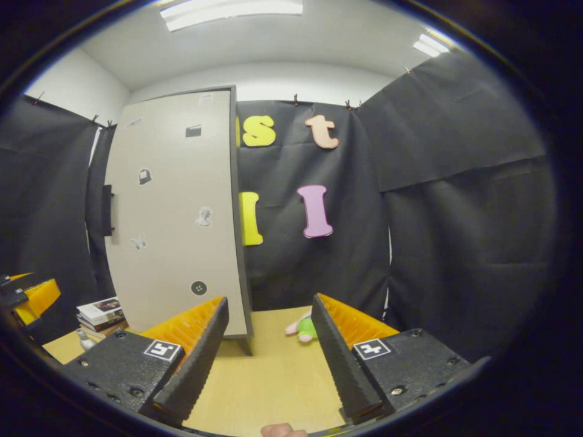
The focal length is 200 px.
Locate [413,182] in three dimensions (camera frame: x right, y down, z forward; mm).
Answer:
(689, -229, 922)

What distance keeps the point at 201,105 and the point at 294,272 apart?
993 millimetres

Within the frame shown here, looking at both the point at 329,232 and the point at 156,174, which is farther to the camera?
the point at 329,232

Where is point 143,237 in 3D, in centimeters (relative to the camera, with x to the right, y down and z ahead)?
(-38.3, 5.6, 40.0)

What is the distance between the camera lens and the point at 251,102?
43.87 inches

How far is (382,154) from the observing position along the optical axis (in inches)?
43.49

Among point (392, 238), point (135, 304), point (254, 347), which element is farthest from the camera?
point (392, 238)

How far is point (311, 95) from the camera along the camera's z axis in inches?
47.25

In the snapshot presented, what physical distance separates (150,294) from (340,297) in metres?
1.041

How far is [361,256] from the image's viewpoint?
112.7 cm

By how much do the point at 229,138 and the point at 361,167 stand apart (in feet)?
3.123

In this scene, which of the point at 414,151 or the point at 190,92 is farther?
the point at 414,151

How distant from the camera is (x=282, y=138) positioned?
44.80 inches

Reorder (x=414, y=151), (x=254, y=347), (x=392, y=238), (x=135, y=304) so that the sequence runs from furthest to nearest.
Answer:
(x=392, y=238)
(x=414, y=151)
(x=254, y=347)
(x=135, y=304)

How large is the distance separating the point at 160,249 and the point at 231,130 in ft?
1.344

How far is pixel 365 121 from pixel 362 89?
0.494m

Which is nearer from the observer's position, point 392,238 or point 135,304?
point 135,304

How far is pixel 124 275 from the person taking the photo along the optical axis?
381 millimetres

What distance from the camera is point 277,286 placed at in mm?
1034

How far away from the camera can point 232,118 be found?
466 mm

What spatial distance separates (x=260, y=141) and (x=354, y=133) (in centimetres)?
66.5

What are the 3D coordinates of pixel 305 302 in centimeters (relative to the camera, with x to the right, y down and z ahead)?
(9.5, 56.4, 106.1)

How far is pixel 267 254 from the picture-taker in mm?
1037
